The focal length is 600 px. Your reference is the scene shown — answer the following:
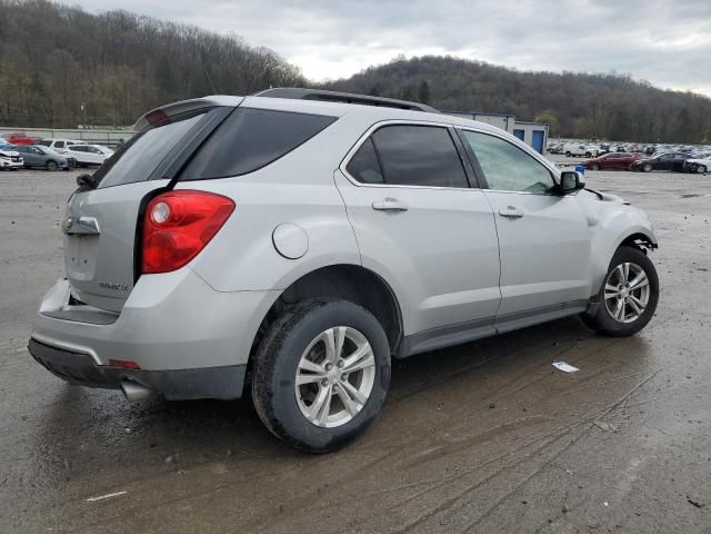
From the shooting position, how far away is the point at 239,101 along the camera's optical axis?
3.14 m

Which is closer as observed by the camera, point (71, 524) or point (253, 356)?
point (71, 524)

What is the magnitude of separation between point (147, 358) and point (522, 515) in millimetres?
1814

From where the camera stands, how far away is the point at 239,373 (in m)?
2.85

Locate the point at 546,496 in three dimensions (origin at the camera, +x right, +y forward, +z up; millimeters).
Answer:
(887, 2773, -1068)

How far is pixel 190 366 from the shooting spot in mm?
2723

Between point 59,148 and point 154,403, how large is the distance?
36859 millimetres

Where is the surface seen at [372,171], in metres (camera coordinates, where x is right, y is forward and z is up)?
(0.10, 3.40, 0.54)

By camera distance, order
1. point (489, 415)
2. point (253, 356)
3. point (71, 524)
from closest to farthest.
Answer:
point (71, 524), point (253, 356), point (489, 415)

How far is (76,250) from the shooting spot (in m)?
3.22

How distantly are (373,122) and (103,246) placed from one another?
164 cm

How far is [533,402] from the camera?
3.83m

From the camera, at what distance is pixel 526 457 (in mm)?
3119

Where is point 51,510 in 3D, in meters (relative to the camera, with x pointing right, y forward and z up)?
(-1.34, 2.63, -1.07)

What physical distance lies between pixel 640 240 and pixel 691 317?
107cm

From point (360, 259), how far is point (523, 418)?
1.44m

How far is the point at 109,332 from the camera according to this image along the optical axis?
276 centimetres

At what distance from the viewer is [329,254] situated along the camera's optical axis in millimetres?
3027

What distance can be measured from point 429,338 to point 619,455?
1.21m

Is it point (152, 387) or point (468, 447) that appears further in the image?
point (468, 447)

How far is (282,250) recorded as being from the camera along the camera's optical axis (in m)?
2.88

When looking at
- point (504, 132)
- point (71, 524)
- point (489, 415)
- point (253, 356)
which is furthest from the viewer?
point (504, 132)

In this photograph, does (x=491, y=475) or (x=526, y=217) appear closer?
(x=491, y=475)
